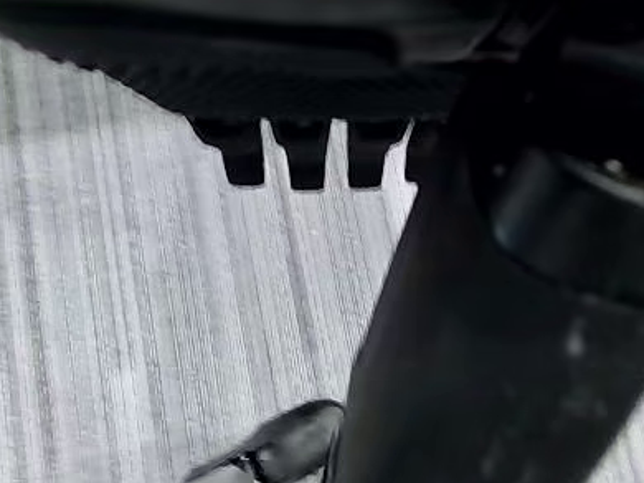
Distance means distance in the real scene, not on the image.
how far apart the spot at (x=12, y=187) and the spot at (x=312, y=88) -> 65.8 cm.
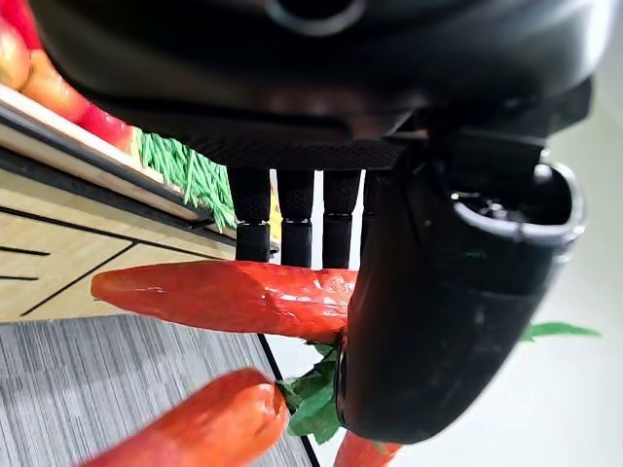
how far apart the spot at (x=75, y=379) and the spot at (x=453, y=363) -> 110.0 cm.
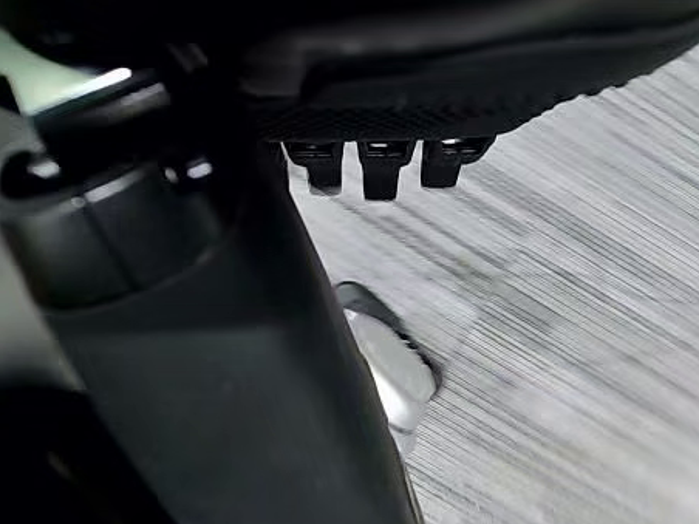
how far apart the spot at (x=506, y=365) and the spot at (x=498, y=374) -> 1.6 cm.
